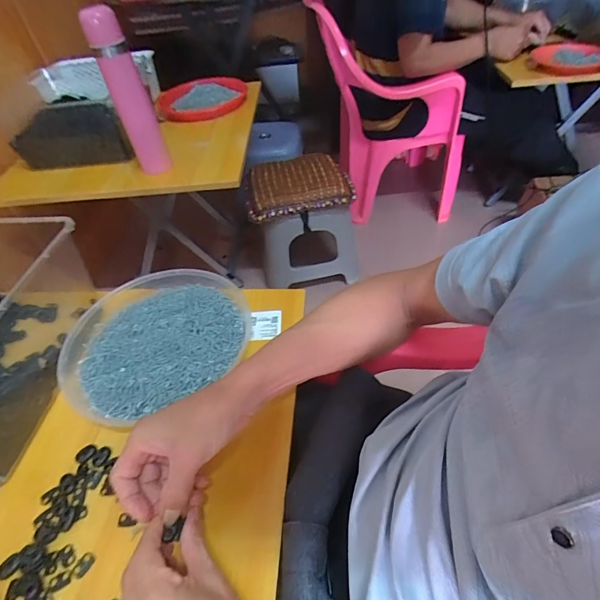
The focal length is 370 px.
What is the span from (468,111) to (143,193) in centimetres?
100.6

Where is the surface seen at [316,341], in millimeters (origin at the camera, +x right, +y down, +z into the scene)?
(17, 43, 383)

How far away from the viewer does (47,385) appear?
0.452 metres

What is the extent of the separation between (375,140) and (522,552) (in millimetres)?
1270

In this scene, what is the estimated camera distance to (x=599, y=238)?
0.235 m

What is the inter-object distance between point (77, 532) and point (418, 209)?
1.361 m

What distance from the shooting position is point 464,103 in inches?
45.20

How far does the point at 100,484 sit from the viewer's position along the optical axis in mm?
378

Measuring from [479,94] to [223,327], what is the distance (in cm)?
113.2

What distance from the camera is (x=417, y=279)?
1.361 feet

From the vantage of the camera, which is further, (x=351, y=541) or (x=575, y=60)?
(x=575, y=60)

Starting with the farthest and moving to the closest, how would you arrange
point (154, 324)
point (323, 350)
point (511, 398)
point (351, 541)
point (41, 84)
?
point (41, 84)
point (154, 324)
point (323, 350)
point (351, 541)
point (511, 398)

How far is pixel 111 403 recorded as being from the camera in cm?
41.4

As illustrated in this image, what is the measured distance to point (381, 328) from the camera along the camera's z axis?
411mm

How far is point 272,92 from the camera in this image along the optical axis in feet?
6.153

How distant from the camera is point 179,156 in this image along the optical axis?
1.077m

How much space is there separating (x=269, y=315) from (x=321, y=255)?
673 mm

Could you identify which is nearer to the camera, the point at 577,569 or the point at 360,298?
the point at 577,569

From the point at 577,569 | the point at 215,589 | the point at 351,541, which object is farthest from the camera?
the point at 351,541

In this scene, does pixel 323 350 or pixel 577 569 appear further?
pixel 323 350

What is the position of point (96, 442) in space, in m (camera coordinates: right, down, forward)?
(-0.223, 0.156, 0.406)

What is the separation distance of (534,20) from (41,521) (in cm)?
158.0

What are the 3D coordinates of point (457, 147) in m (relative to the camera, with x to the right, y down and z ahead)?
(0.521, -0.505, 1.229)
